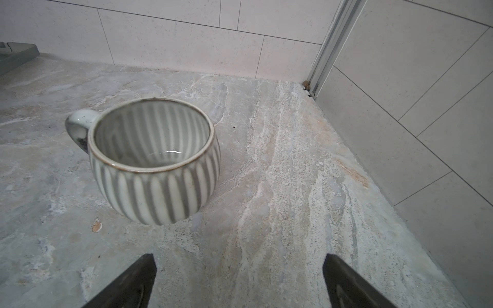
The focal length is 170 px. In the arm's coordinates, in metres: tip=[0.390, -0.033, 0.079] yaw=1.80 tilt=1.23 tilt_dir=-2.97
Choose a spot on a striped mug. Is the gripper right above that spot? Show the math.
Striped mug: at (154, 173)
Going straight down, the gripper lands at: (223, 291)
Gap right in the picture ≈ -0.054 m
Gap up in the picture ≈ 0.043 m
Picture right, in the arm's axes = (cos(yaw), sin(yaw)) = (cos(1.80), sin(1.80)) = (-0.227, 0.974)
Picture up, in the arm's axes = (-sin(yaw), cos(yaw)) = (-0.974, -0.227)
Move = gap right × picture right + gap up × picture up = -0.054 × (-0.227, 0.974) + 0.043 × (-0.974, -0.227) = (-0.030, -0.062) m
Target = tip + move = (0.390, -0.033) + (-0.030, -0.062) = (0.360, -0.095) m
Distance to move = √((-0.030)² + (-0.062)²) = 0.069 m
Lined up (within 0.02 m)? 0.069 ≥ 0.02, so no
